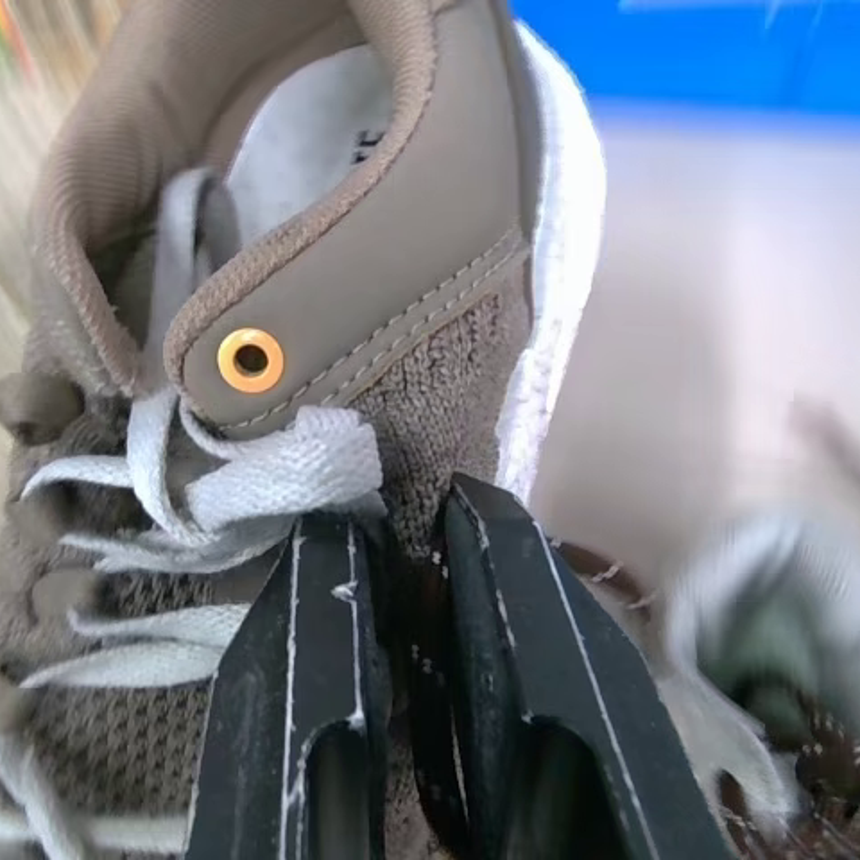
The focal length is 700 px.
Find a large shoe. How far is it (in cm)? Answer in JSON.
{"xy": [269, 344], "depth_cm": 8.1}
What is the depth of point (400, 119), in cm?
8.8
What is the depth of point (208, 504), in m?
0.086
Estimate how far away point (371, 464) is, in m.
0.083
